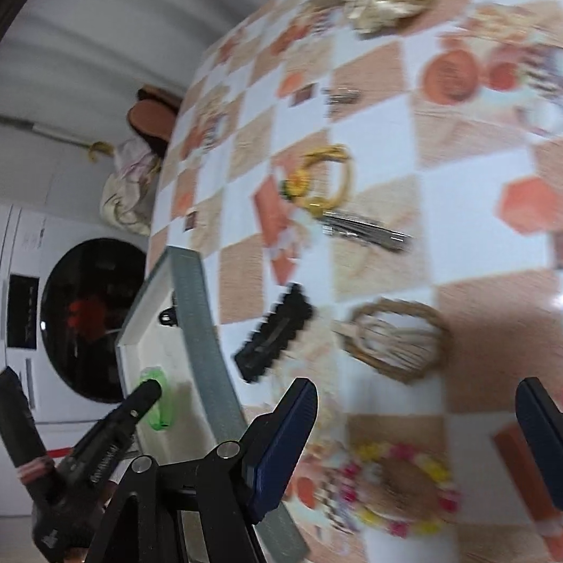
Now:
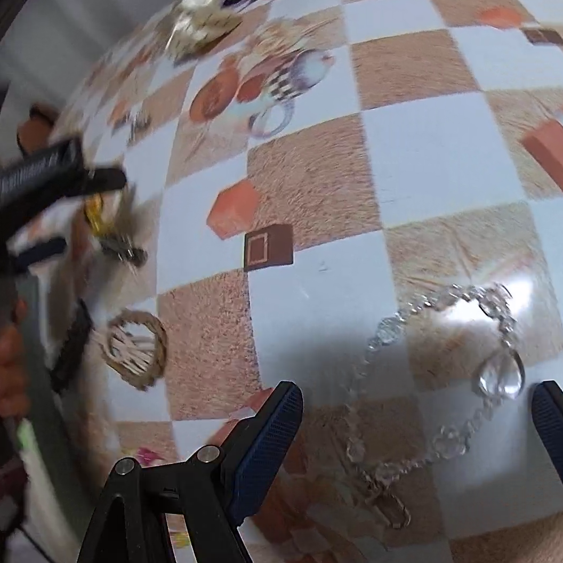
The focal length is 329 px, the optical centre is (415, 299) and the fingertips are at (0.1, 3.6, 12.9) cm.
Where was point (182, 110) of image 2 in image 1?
[406, 87]
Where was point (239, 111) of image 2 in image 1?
[497, 99]
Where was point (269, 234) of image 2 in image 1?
out of view
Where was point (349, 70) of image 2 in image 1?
out of view
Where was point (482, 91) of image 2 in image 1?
out of view
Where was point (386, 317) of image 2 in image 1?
out of view
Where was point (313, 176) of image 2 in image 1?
out of view
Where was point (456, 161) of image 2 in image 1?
out of view
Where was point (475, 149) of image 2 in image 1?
out of view
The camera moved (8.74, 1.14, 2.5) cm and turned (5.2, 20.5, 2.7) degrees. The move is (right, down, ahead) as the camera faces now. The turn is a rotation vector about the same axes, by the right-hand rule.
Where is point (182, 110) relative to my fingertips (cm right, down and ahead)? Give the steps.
Match in image 1: (406, 87)
Lens distortion: too large to triangulate
Depth by eye ≈ 16.1 cm
Right of the camera ≈ -16.7 cm
Down from the camera ≈ -13.5 cm
From the fingertips = (right, down, depth) - fingertips = (-16.7, -13.5, 16.1) - (0.1, 3.6, 12.9) = (-16.8, -17.1, 3.2) cm
Would closing now pinch that exact spot? no
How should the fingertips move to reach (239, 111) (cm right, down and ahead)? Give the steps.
Match in image 1: (497, 99)
Lens distortion: too large to triangulate
Depth by eye ≈ 15.3 cm
Right of the camera ≈ -10.6 cm
Down from the camera ≈ -11.3 cm
From the fingertips = (right, down, depth) - fingertips = (-10.6, -11.3, 15.3) - (0.1, 3.6, 12.9) = (-10.7, -14.9, 2.4) cm
Would closing now pinch that exact spot? no
